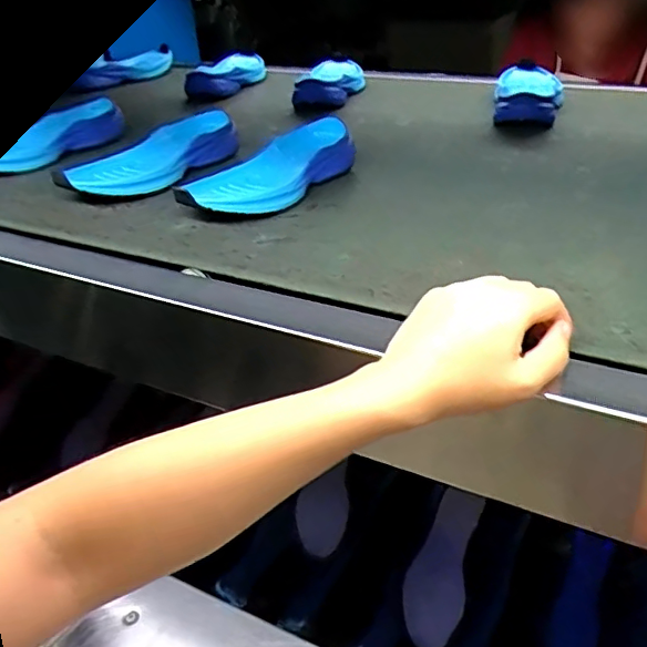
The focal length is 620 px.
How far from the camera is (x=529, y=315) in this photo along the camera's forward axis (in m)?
0.34

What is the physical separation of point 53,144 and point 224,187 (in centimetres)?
30.3

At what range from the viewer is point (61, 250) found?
530 mm

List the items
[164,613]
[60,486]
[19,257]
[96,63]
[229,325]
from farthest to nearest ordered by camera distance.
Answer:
1. [96,63]
2. [164,613]
3. [19,257]
4. [229,325]
5. [60,486]

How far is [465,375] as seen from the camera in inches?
13.12

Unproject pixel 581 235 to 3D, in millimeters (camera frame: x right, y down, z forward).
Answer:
(214, -73, 514)

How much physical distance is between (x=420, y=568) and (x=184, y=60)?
0.90 meters

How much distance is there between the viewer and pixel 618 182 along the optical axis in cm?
61.6

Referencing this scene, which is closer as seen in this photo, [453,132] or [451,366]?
[451,366]

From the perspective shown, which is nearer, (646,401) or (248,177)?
(646,401)

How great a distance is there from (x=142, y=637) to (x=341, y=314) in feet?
1.46

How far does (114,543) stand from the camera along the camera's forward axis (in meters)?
0.30

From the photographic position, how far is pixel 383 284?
0.47 m

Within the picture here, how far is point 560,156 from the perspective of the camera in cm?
68.1

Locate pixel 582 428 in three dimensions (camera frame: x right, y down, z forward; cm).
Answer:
(28.4, 11.5, 67.9)

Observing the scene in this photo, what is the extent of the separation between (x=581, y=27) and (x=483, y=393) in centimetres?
164.4

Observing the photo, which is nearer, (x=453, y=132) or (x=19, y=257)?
(x=19, y=257)

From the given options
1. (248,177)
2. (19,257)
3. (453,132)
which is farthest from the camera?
(453,132)

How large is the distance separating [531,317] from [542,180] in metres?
0.33

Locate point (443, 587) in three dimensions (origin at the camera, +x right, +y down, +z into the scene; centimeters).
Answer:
(13.3, 29.2, 68.2)

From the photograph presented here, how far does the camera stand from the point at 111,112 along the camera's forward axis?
31.41 inches

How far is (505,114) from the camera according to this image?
73.0 cm

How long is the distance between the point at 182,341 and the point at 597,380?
0.999 feet
